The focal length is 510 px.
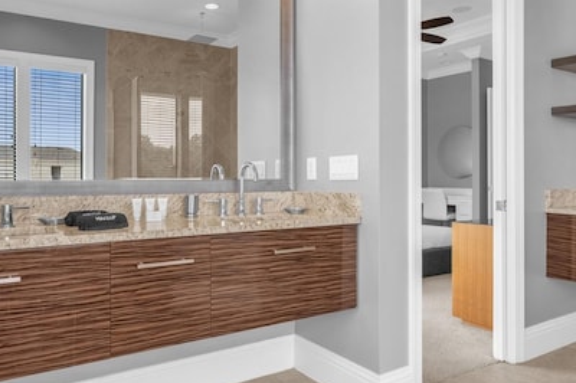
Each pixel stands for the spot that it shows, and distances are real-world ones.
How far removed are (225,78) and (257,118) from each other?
267 millimetres

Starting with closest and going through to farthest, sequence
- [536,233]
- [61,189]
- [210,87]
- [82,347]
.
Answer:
[82,347] → [61,189] → [210,87] → [536,233]

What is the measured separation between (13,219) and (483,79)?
5.65 metres

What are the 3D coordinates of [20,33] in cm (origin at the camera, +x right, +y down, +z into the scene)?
(-110, -65, 203)

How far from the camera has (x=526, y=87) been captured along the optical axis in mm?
2890

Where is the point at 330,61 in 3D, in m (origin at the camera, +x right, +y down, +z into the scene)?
(0.21, -0.65, 2.49)

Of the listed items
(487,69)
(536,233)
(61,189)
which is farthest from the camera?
(487,69)

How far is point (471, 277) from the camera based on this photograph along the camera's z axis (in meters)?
3.53

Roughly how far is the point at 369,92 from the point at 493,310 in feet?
5.53

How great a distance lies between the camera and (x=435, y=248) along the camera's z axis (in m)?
5.20

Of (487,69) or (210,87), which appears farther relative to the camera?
(487,69)

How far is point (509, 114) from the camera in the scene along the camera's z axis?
284 cm

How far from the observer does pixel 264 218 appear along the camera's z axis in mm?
2271

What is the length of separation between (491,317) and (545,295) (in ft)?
1.40

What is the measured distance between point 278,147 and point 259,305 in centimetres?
93

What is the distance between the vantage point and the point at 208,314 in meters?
1.96

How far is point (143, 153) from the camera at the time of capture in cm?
232

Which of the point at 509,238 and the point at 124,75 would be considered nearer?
the point at 124,75

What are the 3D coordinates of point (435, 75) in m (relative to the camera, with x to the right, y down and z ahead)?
(2.35, -1.86, 8.03)

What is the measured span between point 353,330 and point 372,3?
1.51 metres

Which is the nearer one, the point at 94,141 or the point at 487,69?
the point at 94,141

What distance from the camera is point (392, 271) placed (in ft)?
7.65

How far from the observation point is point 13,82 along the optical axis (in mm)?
2011
